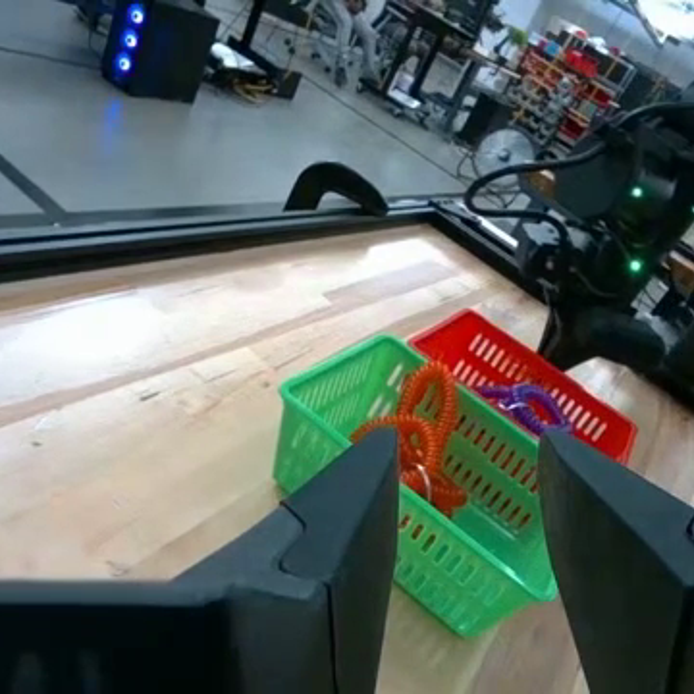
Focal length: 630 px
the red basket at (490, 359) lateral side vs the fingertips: Right.
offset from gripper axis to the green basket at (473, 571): Right by 1.0cm, down by 12.2cm.
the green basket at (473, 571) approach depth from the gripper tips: 12.1cm.
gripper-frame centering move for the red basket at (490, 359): Right by 3.7cm, down by 10.6cm.
